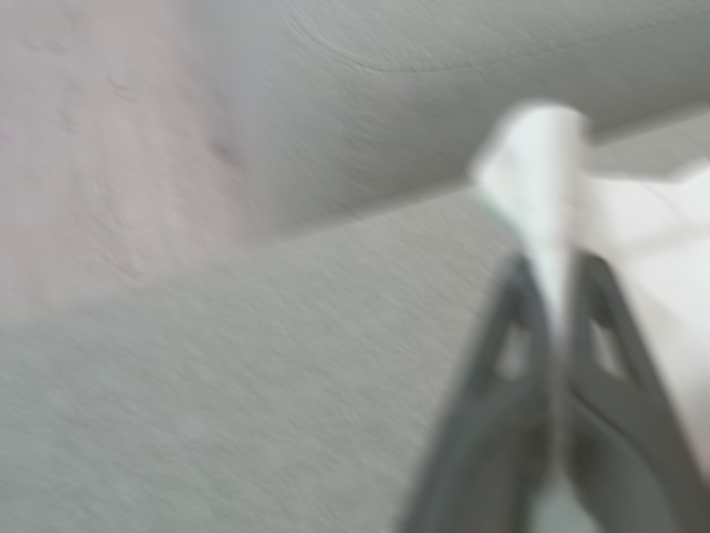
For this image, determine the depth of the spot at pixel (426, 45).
44.3 cm
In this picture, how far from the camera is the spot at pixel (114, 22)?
119.2 cm
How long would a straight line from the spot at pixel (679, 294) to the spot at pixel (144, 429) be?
17.3 cm
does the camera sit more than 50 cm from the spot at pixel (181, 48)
Yes
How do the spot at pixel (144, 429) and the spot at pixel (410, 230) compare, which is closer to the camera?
The spot at pixel (144, 429)
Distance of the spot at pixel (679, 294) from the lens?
11.2 cm
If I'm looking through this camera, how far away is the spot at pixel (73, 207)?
91.1 cm
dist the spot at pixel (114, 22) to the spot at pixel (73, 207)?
40.2 cm
